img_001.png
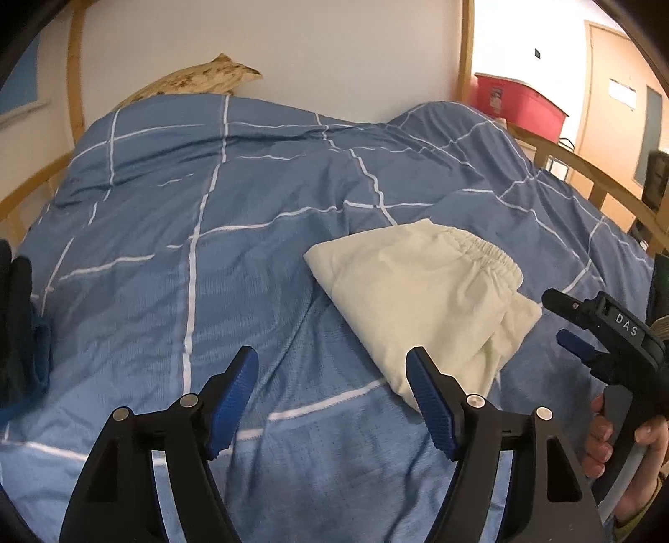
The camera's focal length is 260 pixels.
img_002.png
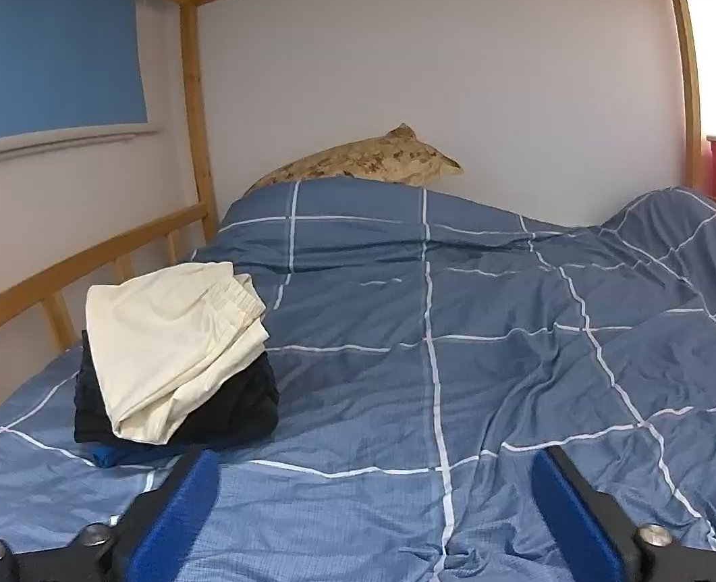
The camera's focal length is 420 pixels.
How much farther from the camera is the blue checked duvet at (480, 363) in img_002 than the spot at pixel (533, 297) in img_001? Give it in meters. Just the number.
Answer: 0.343
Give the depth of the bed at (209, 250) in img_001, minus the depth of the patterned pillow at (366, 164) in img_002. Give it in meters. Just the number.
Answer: -0.786
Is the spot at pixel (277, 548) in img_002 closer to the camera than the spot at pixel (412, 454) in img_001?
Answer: Nope
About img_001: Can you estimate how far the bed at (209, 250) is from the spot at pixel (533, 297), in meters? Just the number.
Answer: 0.436
